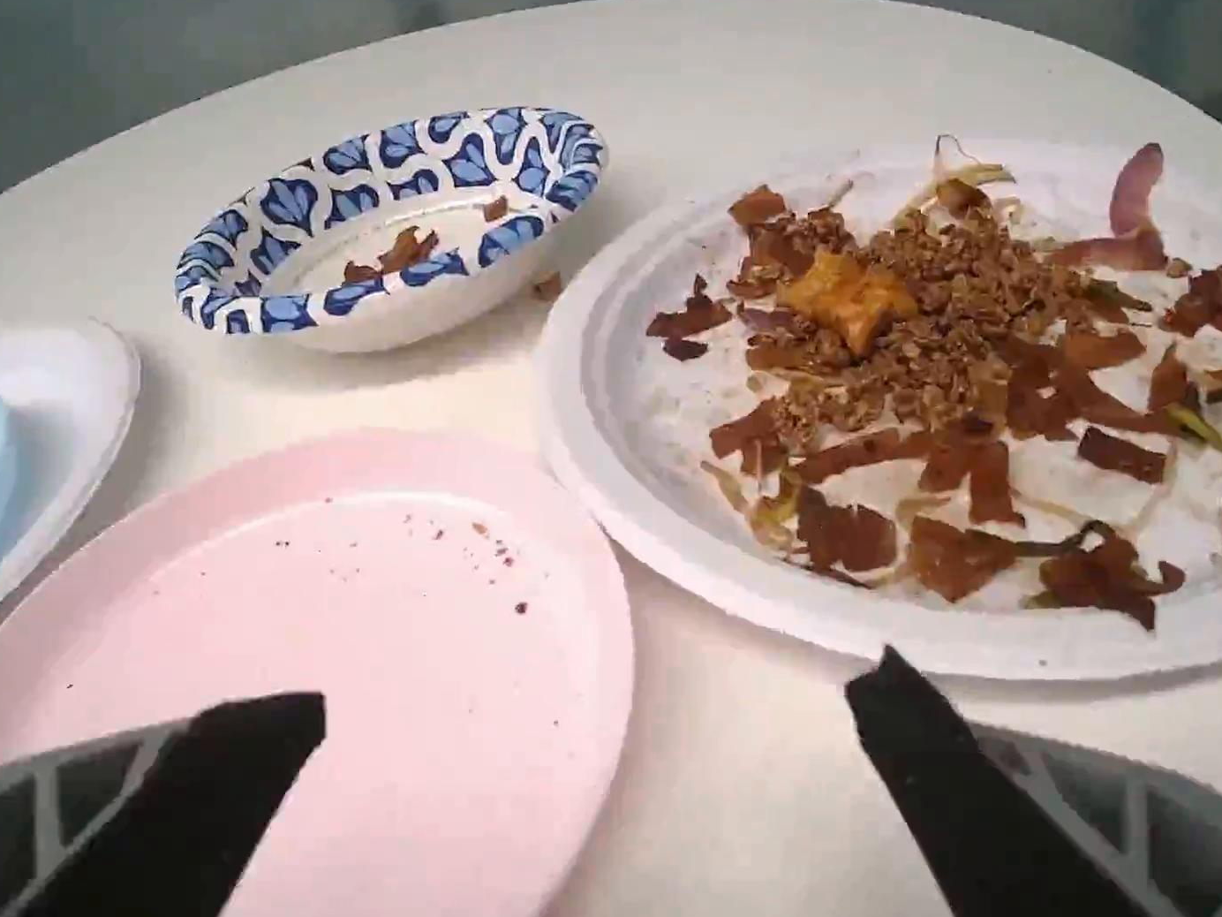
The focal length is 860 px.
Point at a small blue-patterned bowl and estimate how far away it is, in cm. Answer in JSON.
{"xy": [482, 184], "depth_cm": 40.4}
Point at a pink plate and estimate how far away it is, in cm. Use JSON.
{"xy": [419, 579], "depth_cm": 23.6}
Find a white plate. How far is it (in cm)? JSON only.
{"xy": [631, 415], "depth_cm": 26.4}
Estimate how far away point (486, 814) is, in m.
0.181
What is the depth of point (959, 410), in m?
0.239
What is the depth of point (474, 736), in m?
0.196
